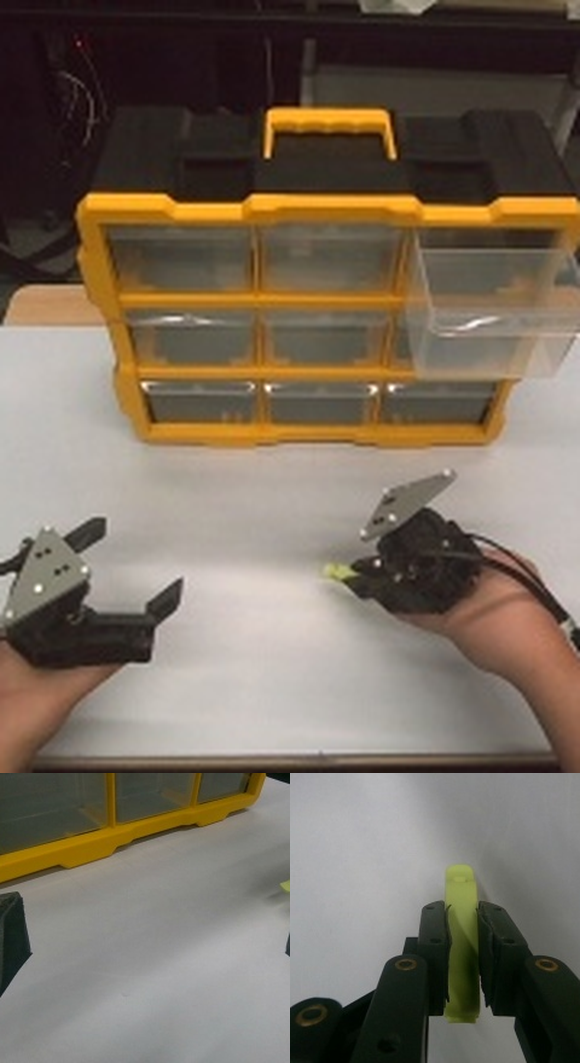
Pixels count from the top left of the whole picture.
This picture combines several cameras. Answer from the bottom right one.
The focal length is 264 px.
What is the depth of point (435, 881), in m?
0.143
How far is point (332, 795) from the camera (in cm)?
16.1
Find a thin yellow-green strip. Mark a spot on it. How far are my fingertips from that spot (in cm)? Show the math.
Where the fingertips would meet: pixel (461, 933), depth ≈ 11.2 cm
Thin yellow-green strip: pixel (462, 948), depth ≈ 9.4 cm
Ahead = object depth − fingertip depth = 9.4 − 11.2 = -1.8 cm
Right of the fingertips ≈ -0.1 cm
Down from the fingertips ≈ 0.5 cm
Straight-line distance = √(ahead² + right² + down²) = √((-1.8)² + (-0.1)² + 0.5²) = 1.9 cm
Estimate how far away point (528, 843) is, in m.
0.147
